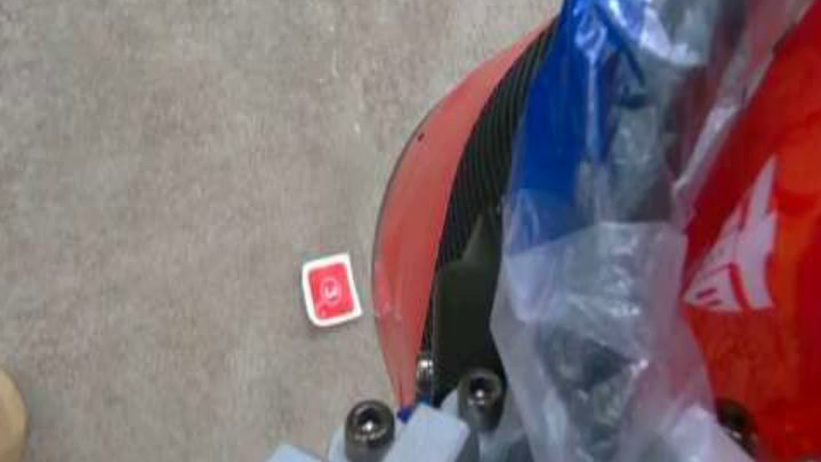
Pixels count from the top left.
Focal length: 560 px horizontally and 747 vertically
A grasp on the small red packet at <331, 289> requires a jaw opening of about 4.9 centimetres.
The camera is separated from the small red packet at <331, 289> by 52.4 centimetres.
